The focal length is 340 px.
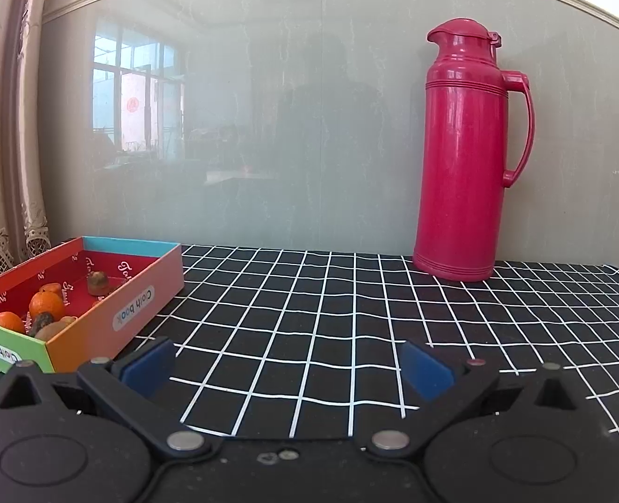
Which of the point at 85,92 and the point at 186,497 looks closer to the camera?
the point at 186,497

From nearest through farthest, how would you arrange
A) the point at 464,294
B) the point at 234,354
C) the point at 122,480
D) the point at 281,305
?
the point at 122,480, the point at 234,354, the point at 281,305, the point at 464,294

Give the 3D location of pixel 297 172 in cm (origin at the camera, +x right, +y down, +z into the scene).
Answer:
(-2.0, -13.5, 58.3)

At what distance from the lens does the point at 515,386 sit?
72mm

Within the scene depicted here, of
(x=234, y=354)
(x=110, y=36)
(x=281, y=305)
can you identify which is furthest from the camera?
(x=110, y=36)

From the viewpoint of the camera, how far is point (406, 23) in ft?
1.591

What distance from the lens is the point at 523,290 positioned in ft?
1.446

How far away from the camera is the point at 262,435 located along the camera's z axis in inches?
8.12

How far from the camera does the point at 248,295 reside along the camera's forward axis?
0.417 metres

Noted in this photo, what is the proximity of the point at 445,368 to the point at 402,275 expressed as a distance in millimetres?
411

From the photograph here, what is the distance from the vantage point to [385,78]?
20.49 inches

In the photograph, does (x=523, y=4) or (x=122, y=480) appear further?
(x=523, y=4)

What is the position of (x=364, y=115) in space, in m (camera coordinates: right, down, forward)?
(0.093, -0.226, 0.543)

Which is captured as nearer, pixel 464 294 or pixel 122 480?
pixel 122 480

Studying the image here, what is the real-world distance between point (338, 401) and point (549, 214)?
56.0 centimetres

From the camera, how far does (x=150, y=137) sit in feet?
1.935

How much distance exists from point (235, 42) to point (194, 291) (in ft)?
1.425

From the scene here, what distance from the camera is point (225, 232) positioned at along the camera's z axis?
2.058 feet

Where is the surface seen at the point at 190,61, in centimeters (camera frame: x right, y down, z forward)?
(-21.4, -35.1, 54.0)

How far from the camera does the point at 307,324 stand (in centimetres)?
35.8

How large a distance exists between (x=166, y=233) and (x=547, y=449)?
683 mm

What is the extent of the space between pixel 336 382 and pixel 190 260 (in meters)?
0.342

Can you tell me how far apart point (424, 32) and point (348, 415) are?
1.911 feet
